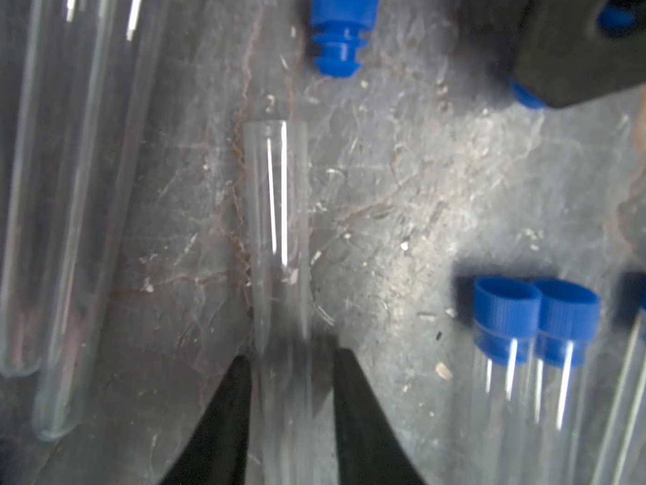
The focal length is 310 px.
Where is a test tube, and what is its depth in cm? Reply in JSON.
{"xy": [507, 299], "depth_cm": 8.0}
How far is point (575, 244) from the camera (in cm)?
9.0
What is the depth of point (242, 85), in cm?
8.4
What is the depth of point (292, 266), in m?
0.093
